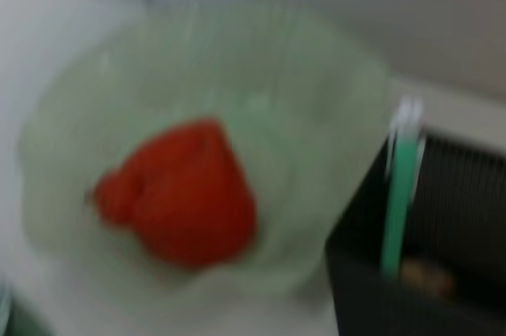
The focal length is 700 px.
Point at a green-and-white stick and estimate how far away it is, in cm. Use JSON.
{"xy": [399, 189], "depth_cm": 29.4}
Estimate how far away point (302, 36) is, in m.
0.432
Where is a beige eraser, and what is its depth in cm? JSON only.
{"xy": [428, 277], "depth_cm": 35.5}
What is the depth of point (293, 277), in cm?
32.3
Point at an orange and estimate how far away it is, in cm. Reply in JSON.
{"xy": [180, 195], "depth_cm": 35.0}
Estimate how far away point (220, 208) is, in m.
0.349
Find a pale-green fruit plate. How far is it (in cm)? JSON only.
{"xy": [209, 63], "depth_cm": 45.4}
